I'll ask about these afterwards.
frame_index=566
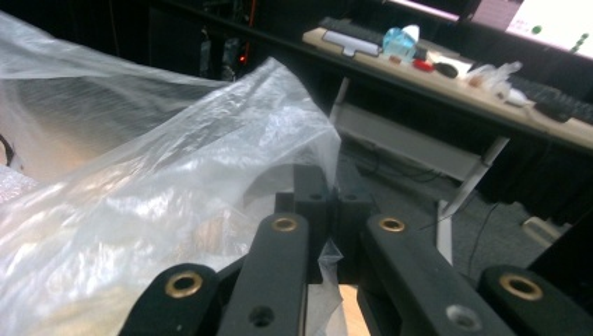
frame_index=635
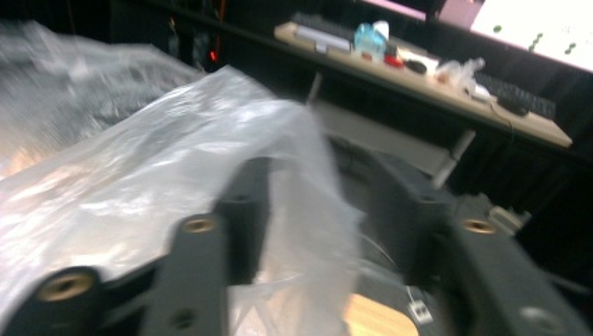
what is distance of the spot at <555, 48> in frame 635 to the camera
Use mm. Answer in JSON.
{"result_mm": 1054}
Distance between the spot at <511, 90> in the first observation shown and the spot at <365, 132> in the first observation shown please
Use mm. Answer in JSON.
{"result_mm": 705}
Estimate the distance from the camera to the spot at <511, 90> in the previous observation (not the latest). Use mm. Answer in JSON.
{"result_mm": 927}
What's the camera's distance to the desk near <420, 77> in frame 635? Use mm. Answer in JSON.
{"result_mm": 1007}
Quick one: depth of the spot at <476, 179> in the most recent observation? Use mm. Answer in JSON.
{"result_mm": 1823}
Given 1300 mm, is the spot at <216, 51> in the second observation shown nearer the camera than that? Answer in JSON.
{"result": false}
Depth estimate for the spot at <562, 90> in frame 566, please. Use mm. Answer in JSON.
{"result_mm": 1136}
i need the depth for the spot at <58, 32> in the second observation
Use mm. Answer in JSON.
{"result_mm": 1132}
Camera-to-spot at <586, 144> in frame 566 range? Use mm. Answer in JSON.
{"result_mm": 846}
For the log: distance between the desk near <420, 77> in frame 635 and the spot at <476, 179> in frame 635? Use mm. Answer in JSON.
{"result_mm": 1121}
